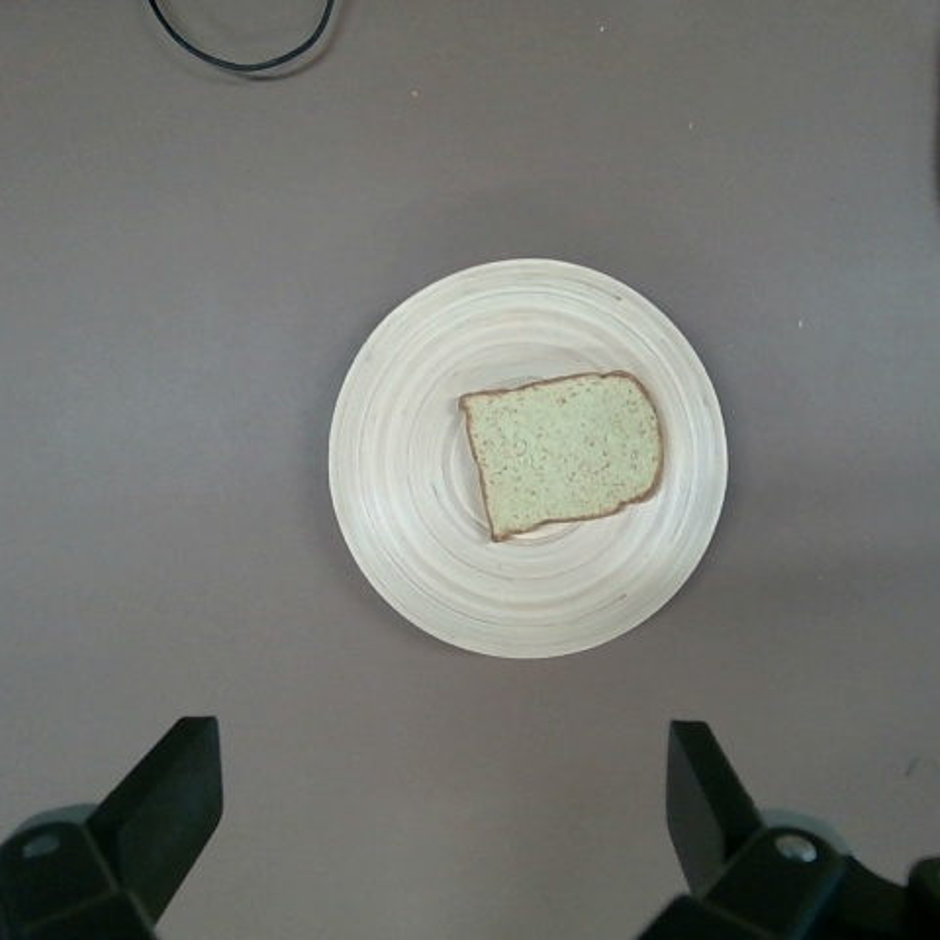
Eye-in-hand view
Input: Please report the distance between the lens and the plate seen at column 561, row 588. Reply in plain English.
Output: Looks like 617mm.
Input: I'd like the distance from the camera to the bread seen at column 566, row 449. Reply in plain English.
Output: 592mm or so.
Input: Estimate how far the bread seen at column 566, row 449 lies from the plate seen at column 561, row 588 in the physical scene. Reply in plain English.
Output: Looks like 115mm.
Input: Width of the bread seen at column 566, row 449 please. Reply in plain English.
Output: Best guess: 144mm.
